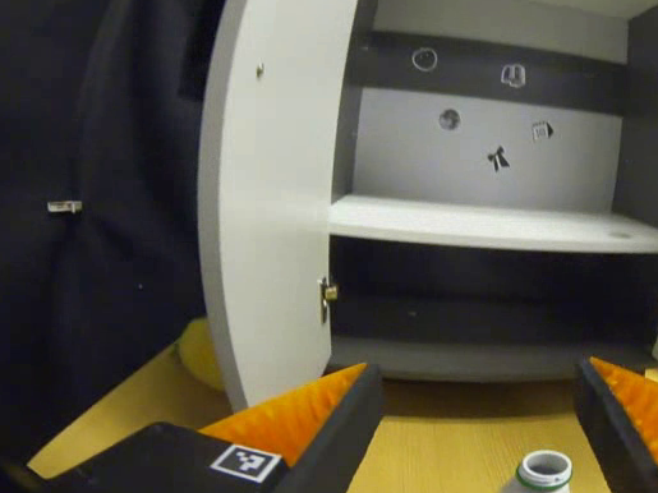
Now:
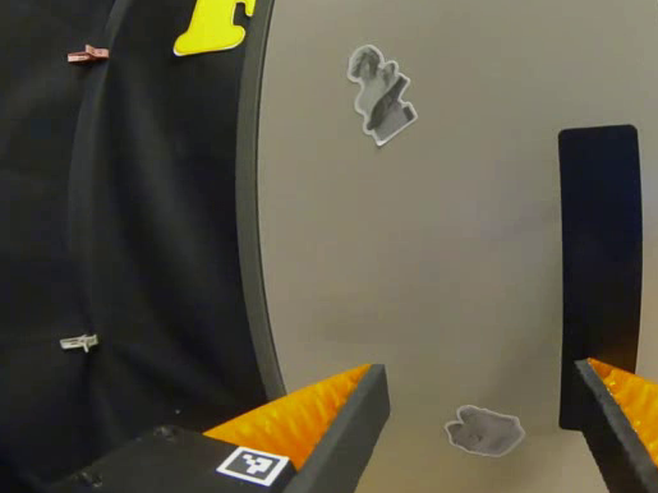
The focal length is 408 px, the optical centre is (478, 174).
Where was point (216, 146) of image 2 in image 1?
hidden
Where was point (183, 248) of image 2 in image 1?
[183, 124]
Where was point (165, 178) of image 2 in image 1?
[179, 64]
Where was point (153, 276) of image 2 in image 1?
[150, 149]
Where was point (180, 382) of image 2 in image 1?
[152, 252]
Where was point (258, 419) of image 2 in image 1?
on the gripper
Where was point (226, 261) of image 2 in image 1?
hidden
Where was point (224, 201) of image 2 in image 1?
hidden
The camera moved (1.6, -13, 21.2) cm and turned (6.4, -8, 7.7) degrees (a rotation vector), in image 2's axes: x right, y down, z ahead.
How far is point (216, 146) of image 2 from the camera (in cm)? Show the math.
Match in image 1: hidden, so can't triangulate
Depth ~ 71.1 cm
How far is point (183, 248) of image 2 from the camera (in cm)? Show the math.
Match in image 1: (183, 124)
Lens distortion: too large to triangulate
Depth ~ 68.0 cm
